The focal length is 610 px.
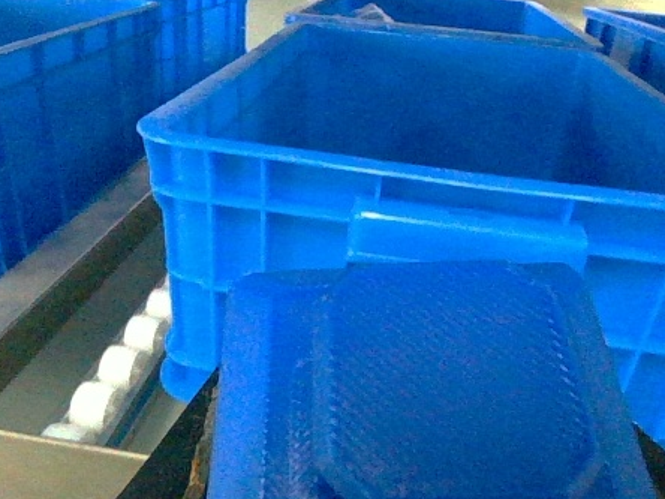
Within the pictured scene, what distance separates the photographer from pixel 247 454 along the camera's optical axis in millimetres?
62

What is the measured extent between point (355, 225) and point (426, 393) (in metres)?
0.202

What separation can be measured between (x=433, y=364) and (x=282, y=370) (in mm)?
16

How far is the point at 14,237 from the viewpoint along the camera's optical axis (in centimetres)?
45.0

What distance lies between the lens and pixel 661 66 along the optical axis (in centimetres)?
71.3

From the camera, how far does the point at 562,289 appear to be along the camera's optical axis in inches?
2.75

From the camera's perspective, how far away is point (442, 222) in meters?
0.256

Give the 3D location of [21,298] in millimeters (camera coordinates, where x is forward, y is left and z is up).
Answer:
(402, 205, -33)

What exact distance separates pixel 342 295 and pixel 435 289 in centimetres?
1.1

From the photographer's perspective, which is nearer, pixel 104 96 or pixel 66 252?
pixel 66 252

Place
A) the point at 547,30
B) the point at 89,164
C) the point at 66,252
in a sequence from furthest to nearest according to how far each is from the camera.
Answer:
1. the point at 547,30
2. the point at 89,164
3. the point at 66,252

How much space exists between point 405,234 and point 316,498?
0.676 ft

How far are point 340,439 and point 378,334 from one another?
1.2 centimetres

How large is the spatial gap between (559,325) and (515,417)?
0.012 meters

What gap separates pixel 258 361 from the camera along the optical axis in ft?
0.214

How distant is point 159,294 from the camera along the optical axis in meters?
0.452

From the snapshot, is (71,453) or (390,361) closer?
(390,361)

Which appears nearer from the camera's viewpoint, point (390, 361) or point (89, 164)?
point (390, 361)

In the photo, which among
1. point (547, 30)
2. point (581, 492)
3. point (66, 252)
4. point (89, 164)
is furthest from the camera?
point (547, 30)

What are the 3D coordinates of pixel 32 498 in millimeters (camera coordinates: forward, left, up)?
(317, 156, -130)

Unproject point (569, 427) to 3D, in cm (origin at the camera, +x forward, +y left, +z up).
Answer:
(6.2, -2.4, -1.8)

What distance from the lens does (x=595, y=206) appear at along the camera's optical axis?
0.254 m

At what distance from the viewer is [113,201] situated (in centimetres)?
54.2
